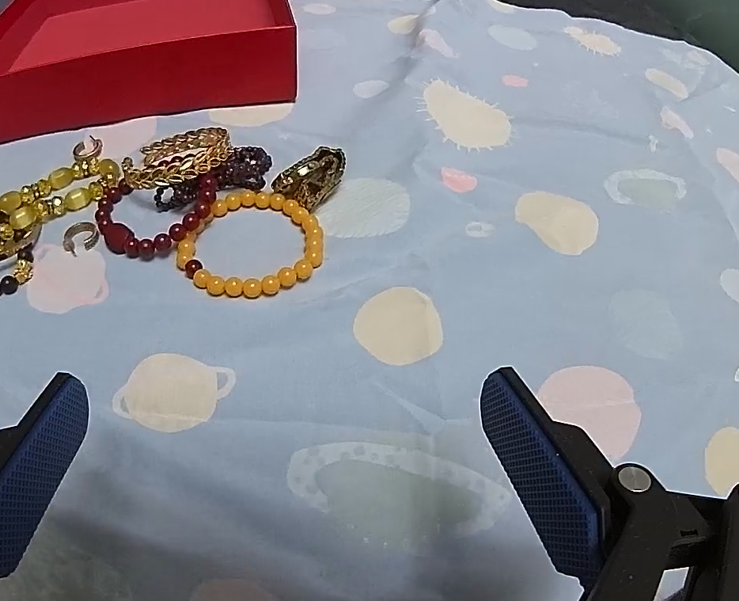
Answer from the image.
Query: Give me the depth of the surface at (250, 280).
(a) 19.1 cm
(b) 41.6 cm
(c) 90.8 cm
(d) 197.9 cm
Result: a
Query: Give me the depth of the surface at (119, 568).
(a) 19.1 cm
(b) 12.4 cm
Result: b
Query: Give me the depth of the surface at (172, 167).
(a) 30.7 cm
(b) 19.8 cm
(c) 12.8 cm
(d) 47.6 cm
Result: b
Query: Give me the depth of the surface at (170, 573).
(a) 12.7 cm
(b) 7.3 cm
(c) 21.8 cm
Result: a
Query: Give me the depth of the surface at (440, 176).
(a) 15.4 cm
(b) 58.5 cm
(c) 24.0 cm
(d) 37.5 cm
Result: c
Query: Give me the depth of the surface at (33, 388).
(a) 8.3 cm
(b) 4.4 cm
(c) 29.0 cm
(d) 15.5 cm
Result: d
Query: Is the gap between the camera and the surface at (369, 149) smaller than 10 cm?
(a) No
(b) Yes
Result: a
